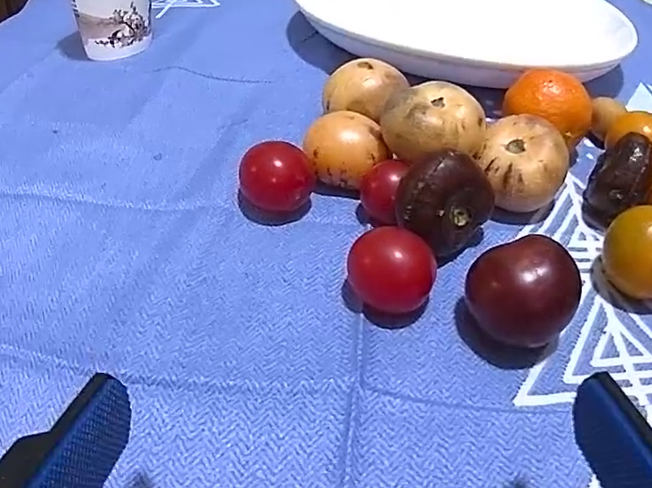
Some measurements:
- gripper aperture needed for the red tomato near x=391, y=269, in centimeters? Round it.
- 3 cm.
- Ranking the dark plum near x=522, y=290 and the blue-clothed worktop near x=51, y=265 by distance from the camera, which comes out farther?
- The blue-clothed worktop.
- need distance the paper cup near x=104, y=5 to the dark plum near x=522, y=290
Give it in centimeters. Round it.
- 32 cm.
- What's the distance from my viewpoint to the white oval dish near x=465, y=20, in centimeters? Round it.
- 40 cm.
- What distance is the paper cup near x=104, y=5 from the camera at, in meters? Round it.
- 0.32 m.
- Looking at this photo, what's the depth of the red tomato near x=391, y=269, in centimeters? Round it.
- 18 cm.
